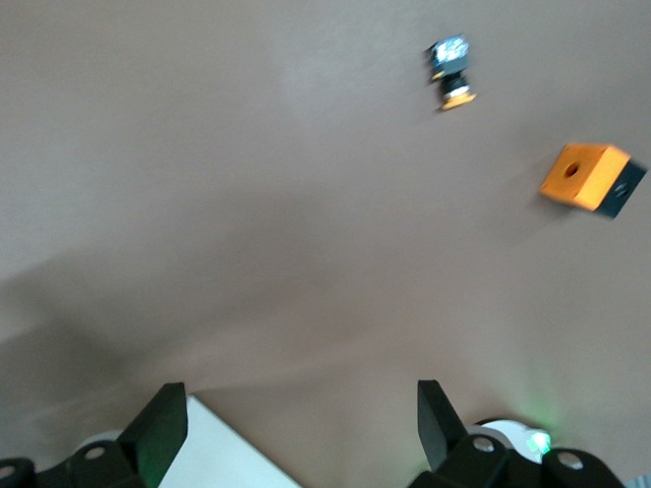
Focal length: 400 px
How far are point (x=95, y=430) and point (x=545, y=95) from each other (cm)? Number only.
79.6
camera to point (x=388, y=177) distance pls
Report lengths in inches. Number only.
20.6
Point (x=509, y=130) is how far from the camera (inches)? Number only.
20.5
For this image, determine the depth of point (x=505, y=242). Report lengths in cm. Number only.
56.7
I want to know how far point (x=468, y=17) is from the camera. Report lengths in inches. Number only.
18.8
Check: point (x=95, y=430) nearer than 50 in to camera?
yes
